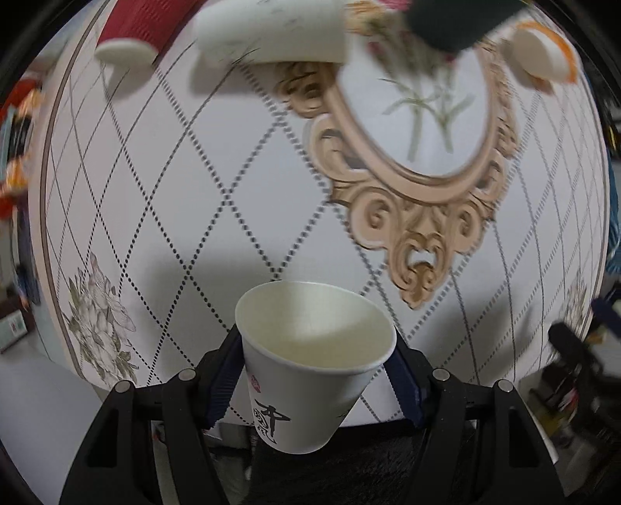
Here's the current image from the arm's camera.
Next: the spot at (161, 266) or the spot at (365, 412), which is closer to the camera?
the spot at (161, 266)
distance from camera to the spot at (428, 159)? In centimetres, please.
approximately 14.6 centimeters
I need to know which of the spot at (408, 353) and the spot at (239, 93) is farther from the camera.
the spot at (239, 93)
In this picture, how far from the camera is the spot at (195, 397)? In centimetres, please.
approximately 6.5 centimeters
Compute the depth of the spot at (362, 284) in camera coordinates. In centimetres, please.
approximately 16.7 centimeters
